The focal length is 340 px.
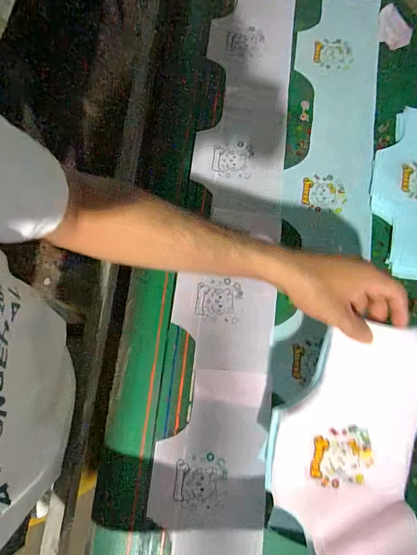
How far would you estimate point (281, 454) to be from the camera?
37.8 centimetres

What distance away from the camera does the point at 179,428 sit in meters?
0.506

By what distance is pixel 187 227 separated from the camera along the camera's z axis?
361 mm

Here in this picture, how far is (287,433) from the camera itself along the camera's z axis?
376 millimetres

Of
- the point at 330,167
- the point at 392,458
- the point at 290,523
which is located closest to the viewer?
the point at 392,458

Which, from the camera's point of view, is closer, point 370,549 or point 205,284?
point 370,549

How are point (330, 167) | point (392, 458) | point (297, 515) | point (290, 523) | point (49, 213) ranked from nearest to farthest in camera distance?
point (49, 213) → point (297, 515) → point (392, 458) → point (290, 523) → point (330, 167)

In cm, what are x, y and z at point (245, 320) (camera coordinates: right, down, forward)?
(6.1, 7.1, 54.9)

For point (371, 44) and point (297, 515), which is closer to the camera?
point (297, 515)

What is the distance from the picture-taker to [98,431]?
504 millimetres

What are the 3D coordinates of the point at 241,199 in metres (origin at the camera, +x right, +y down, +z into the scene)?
(0.061, -0.141, 0.633)

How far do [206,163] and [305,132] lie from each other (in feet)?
0.662

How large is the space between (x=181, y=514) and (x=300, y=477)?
0.204 metres

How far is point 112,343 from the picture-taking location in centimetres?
54.5

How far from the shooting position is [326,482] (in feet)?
1.233

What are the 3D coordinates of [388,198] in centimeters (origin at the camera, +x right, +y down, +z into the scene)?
(32.0, -13.9, 60.1)

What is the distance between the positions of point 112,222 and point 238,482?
0.398 m

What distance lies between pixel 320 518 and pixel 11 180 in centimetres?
45.6

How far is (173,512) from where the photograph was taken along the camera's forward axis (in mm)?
466

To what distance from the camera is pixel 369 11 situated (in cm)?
72.7

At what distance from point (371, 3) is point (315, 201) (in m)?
0.476

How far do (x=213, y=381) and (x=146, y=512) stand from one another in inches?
8.05

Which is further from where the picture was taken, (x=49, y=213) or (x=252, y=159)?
(x=252, y=159)
